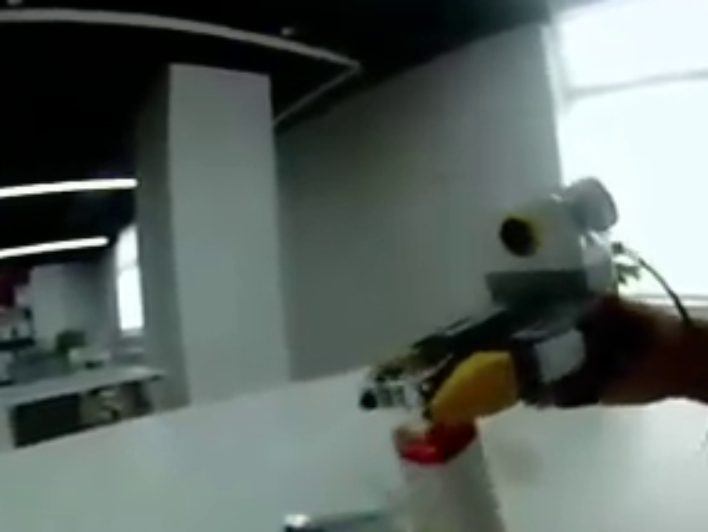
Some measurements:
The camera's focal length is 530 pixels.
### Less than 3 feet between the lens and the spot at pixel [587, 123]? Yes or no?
no

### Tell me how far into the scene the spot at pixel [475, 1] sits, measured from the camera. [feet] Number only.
9.9

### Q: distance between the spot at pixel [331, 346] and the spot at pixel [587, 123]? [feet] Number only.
7.9

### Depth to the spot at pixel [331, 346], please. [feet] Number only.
12.9

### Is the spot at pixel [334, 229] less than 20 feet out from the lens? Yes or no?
yes

